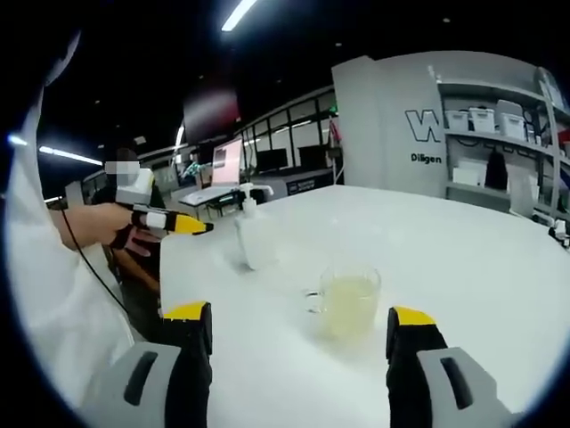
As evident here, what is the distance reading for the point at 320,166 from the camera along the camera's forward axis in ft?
9.95

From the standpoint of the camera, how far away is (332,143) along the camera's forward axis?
9.646 ft

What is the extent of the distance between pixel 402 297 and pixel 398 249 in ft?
0.61

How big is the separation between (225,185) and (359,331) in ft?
3.08

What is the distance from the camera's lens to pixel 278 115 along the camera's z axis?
3.90 m

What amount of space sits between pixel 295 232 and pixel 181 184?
475.0cm

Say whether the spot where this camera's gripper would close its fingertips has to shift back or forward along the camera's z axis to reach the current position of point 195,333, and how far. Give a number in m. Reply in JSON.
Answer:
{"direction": "back", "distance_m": 0.059}

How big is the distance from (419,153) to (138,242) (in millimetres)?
2806

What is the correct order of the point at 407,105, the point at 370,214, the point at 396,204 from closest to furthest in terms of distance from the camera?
the point at 370,214
the point at 396,204
the point at 407,105

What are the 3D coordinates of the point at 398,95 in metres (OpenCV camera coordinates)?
(1.436, -1.691, 1.842)

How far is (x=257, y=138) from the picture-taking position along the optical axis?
4660 mm

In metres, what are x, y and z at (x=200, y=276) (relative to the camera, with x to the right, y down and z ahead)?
(-0.233, 0.144, 0.420)

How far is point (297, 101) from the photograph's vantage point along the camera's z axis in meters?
3.33

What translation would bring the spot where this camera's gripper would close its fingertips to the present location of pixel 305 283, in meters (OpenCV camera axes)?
(0.013, 0.074, 0.238)

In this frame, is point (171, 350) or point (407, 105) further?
point (407, 105)

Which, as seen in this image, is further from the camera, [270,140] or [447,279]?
[270,140]

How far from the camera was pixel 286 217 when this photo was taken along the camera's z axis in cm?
80.5

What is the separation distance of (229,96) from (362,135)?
2385 mm

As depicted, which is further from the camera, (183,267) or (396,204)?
(396,204)

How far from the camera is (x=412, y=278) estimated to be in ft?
1.03

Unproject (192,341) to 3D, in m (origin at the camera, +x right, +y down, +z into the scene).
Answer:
(-0.045, 0.055, 0.062)

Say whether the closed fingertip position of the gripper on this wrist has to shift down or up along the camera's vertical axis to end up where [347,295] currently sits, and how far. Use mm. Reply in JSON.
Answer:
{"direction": "down", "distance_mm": 40}

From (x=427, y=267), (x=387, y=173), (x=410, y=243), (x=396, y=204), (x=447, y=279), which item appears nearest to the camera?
(x=447, y=279)

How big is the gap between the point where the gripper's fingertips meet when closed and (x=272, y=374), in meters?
0.16

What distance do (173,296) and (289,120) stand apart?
4115mm

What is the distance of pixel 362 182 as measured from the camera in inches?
108.89

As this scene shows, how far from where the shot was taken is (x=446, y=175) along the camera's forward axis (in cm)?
176.9
